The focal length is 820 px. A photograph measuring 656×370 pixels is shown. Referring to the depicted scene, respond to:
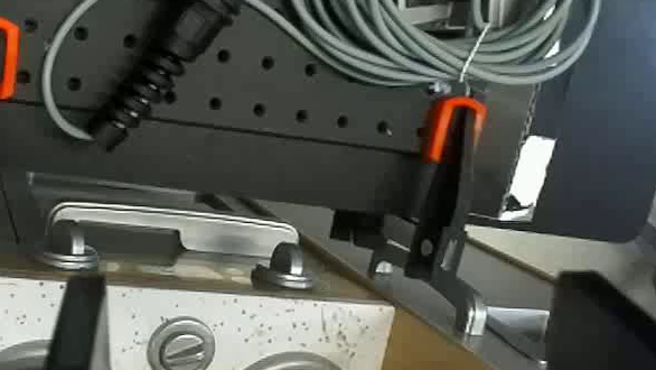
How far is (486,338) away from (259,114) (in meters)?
0.314

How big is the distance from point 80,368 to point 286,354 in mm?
547

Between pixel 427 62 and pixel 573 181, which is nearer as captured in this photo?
pixel 427 62

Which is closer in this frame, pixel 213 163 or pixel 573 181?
pixel 213 163

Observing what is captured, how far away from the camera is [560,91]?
20.34 inches

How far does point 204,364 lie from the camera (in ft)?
2.054

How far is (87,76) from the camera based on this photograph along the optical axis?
1.308 feet

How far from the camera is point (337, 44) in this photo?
42.7 centimetres

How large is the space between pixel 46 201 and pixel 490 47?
39.5 centimetres

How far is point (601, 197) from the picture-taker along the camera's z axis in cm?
55.2

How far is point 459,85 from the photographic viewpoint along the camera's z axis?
474mm

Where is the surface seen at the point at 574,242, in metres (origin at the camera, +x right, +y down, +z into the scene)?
(0.414, 0.100, 1.489)

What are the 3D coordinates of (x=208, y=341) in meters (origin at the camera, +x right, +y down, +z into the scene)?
(-0.092, 0.120, 0.623)

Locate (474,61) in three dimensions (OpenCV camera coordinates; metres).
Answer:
(0.071, -0.062, 0.430)

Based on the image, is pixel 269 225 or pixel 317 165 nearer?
pixel 317 165

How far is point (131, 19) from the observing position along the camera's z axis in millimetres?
402

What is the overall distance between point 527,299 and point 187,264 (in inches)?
11.51

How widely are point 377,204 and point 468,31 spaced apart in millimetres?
113

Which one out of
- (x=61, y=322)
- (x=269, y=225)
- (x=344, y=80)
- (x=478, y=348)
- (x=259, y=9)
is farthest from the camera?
(x=269, y=225)

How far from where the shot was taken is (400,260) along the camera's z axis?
0.529 metres

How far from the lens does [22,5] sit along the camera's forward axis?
37.9 cm

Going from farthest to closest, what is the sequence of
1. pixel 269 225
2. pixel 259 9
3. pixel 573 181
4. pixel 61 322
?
pixel 269 225 → pixel 573 181 → pixel 259 9 → pixel 61 322

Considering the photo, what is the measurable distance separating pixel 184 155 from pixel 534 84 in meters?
0.210
